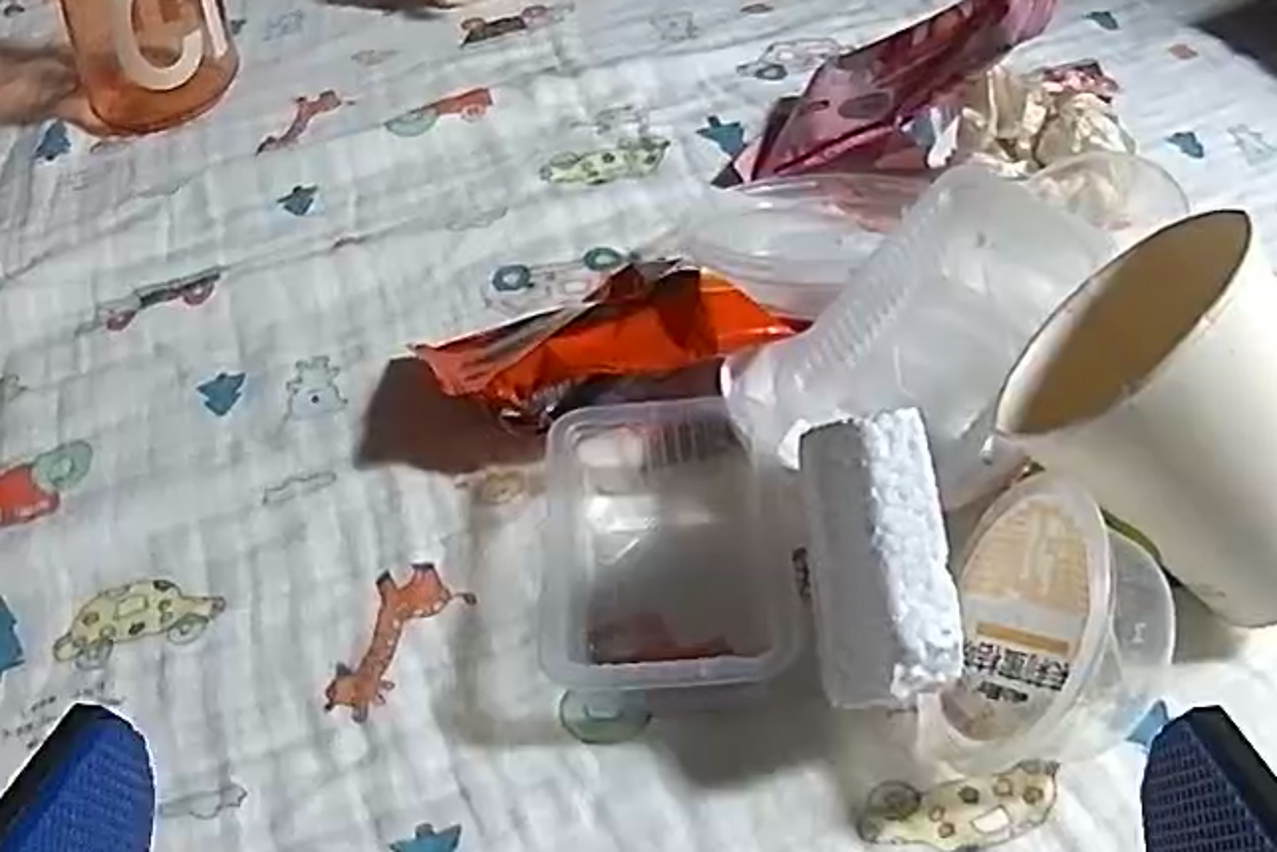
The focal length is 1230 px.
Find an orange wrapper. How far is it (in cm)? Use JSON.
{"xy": [646, 320], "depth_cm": 34.4}
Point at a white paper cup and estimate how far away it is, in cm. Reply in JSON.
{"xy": [1164, 384], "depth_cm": 24.1}
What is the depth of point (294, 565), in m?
0.324
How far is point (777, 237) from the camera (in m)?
0.420
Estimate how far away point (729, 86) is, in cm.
50.0
